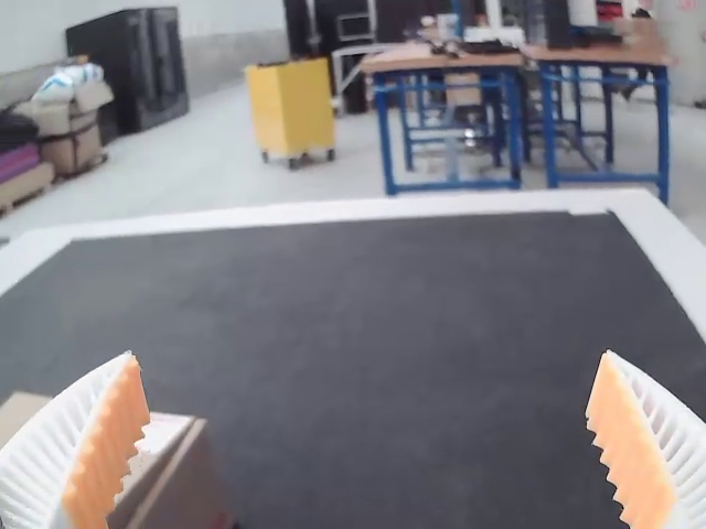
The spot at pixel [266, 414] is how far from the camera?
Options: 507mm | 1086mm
507mm

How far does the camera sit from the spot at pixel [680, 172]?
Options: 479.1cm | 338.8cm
338.8cm

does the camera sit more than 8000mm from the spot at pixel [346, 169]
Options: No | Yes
No

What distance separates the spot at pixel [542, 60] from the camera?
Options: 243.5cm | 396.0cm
243.5cm

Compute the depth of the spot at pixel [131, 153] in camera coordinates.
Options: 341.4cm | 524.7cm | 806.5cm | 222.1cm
524.7cm

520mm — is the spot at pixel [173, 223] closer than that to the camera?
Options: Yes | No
No

